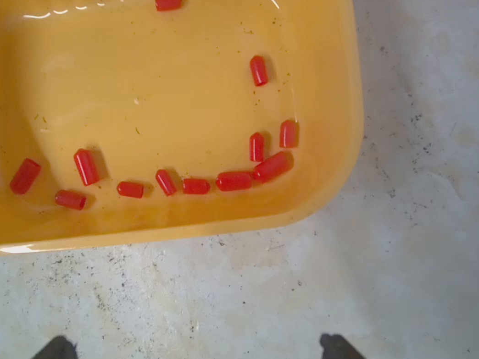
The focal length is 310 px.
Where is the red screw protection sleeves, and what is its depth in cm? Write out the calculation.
Pixel: (234, 181)
Edges: (216, 182), (252, 179)
Size in the image = sqrt((252 - 216)**2 + (182 - 179)**2) = 36 px
Real size ~ 2.5 cm
Depth = focal length * real size / size in the image = 310 * 2.5 / 36 = 21.5 cm
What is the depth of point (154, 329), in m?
0.24
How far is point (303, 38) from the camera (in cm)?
20.4
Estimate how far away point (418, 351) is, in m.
0.21
